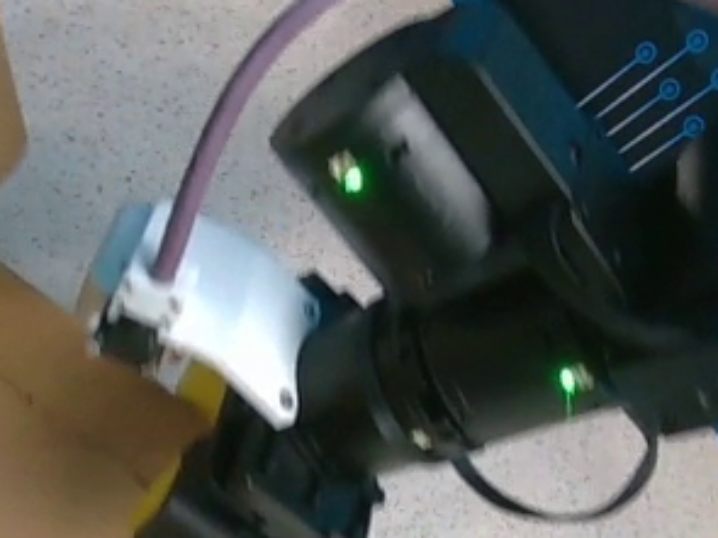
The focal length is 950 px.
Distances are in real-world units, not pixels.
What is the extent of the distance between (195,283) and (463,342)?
0.084 m

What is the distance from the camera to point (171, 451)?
0.409m

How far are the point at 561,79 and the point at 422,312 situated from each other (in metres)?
0.614

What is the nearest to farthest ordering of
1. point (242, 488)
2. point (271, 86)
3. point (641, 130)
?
point (242, 488), point (271, 86), point (641, 130)

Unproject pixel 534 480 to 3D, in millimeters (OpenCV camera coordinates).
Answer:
(108, 131, 587)

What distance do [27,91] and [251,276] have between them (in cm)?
24.8

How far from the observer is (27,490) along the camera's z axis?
38.6 centimetres

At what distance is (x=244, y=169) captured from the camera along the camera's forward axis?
568 mm

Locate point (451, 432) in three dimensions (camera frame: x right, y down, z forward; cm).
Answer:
(2.8, 5.0, 29.3)

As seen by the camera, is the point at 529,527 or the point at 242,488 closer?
the point at 242,488

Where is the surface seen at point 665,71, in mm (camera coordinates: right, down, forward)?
(250, -161, 793)

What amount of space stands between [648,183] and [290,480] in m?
0.144

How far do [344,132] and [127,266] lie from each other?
85 millimetres

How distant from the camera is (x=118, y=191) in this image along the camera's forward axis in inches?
19.65

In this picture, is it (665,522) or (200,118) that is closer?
(200,118)

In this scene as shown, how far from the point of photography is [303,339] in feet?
1.061

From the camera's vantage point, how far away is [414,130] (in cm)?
23.8

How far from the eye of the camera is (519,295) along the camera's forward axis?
0.886ft

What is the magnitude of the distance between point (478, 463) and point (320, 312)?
25.8 centimetres

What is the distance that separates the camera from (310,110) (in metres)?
0.260

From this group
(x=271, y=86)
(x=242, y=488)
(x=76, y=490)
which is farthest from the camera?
(x=271, y=86)

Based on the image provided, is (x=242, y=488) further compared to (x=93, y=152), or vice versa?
(x=93, y=152)

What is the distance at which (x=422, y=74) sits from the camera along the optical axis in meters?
0.232
